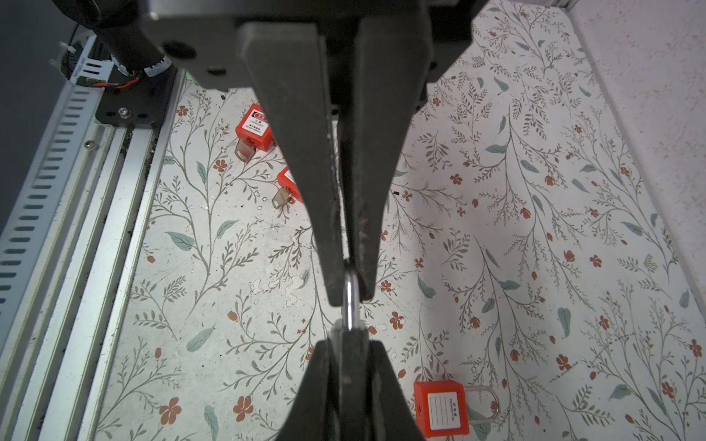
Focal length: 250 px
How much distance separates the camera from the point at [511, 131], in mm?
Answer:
around 393 mm
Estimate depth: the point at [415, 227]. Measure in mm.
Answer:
around 316 mm
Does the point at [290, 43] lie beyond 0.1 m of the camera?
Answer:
no
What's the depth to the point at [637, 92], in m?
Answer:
around 0.445 m
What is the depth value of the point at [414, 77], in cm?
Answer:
around 6.7 cm
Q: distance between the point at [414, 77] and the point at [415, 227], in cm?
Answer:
around 26.3 cm
